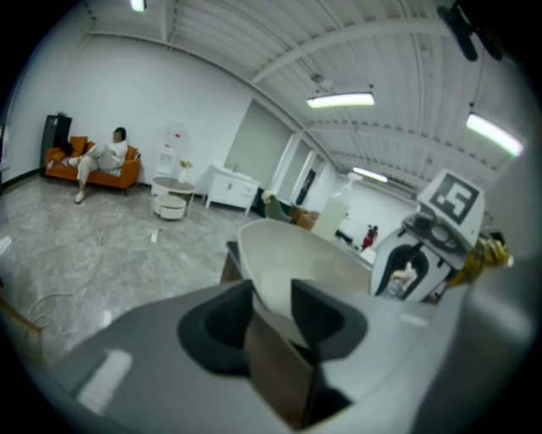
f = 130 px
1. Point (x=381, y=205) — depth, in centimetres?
Roughly 369.1 centimetres.
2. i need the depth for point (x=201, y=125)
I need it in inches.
About 74.2 inches from the camera.
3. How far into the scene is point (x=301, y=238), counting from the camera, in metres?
The camera is 0.352 metres from point (x=301, y=238).
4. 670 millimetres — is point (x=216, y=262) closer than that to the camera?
no
